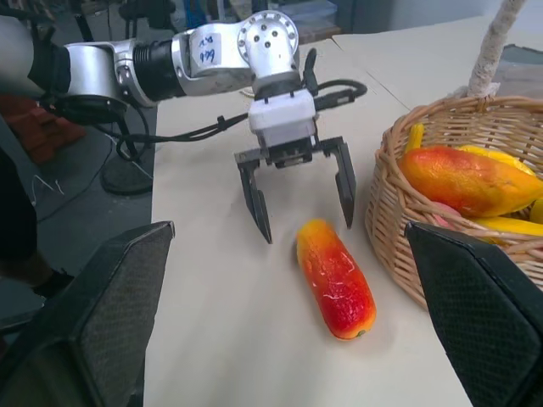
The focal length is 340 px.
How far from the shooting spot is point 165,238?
3.70 inches

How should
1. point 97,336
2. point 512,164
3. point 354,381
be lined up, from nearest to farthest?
point 97,336 < point 354,381 < point 512,164

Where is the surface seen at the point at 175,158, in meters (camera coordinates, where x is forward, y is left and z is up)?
(0.462, 0.127, 0.061)

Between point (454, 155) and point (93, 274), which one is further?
point (454, 155)

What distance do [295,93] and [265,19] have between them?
3.35 inches

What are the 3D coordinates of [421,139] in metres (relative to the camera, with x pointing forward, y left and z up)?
(0.331, -0.152, 0.063)

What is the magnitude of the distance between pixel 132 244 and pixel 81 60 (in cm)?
31.6

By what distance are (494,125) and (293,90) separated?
0.709 feet

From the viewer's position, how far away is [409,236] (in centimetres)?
10.0

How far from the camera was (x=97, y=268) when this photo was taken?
67 mm

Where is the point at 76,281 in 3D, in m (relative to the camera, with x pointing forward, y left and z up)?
(0.064, 0.037, -0.015)

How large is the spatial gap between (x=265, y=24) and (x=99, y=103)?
176 millimetres

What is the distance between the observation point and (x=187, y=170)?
442mm

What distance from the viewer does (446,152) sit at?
0.947 feet

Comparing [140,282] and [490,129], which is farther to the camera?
[490,129]

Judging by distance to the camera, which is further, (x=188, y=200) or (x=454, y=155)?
(x=188, y=200)

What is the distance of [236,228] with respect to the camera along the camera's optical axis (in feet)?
1.166

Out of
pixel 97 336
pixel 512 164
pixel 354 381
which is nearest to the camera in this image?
pixel 97 336

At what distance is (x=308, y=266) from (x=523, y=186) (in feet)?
0.623

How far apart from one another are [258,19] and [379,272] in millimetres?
257

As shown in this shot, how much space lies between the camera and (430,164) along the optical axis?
28.5 centimetres

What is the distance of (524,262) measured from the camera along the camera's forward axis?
0.661 feet

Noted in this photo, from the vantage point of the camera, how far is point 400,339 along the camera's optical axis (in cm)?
25.7
